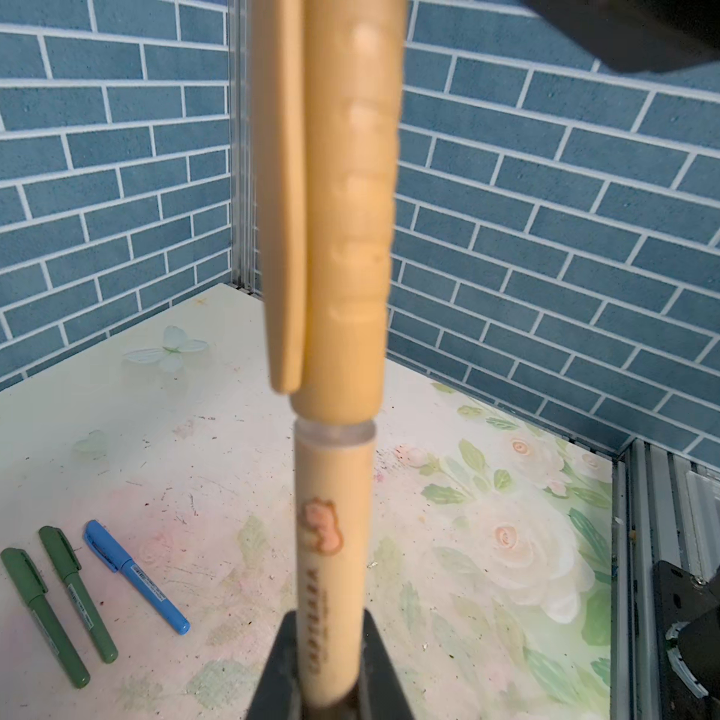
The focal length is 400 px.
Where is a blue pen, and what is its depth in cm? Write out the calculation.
Location: (97, 538)
Edge pixels: (86, 525), (186, 632)
Size in pixels = sqrt((186 - 86)^2 + (632 - 525)^2) = 146 px
Real size: about 13.7 cm
Distance from the camera = focal length * real size / size in pixels = 400 * 13.7 / 146 = 37.5 cm
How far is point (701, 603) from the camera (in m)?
0.409
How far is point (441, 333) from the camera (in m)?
0.676
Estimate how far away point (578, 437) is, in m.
0.643
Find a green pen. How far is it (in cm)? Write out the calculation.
Location: (65, 561)
Edge pixels: (46, 525), (114, 660)
Size in pixels = sqrt((114 - 46)^2 + (660 - 525)^2) = 151 px
Real size: about 13.7 cm
Distance from the camera = focal length * real size / size in pixels = 400 * 13.7 / 151 = 36.3 cm
